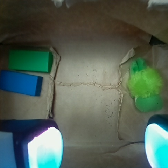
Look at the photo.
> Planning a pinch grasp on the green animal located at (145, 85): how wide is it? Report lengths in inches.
1.9 in.
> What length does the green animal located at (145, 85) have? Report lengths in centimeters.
7.5 cm.
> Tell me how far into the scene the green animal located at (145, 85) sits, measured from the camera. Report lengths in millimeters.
150 mm.
